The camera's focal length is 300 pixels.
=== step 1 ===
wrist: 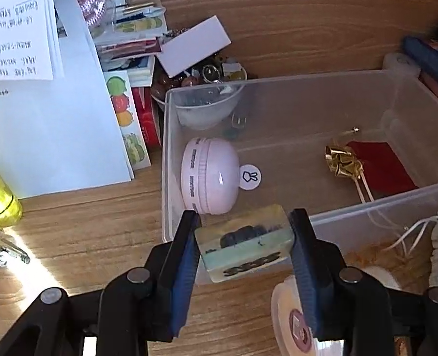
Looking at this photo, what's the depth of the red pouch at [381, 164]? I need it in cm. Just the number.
25.2
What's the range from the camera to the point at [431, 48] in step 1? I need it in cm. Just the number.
33.2
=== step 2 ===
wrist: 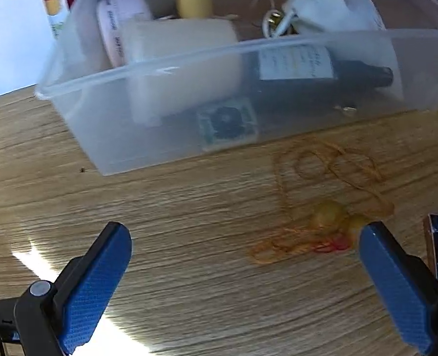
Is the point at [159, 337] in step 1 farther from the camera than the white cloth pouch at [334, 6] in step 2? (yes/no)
no
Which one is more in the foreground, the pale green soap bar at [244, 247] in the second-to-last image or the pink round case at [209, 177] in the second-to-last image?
pale green soap bar
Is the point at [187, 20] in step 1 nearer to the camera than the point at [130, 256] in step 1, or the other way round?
point at [130, 256] in step 1
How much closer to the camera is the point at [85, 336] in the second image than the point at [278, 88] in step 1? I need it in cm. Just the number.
20.1
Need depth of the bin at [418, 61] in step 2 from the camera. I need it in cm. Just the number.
14.3
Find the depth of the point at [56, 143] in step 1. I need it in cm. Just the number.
24.9
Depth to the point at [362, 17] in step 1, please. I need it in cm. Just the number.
34.5
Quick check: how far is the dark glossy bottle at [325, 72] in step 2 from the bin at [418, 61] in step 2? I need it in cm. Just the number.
6.8
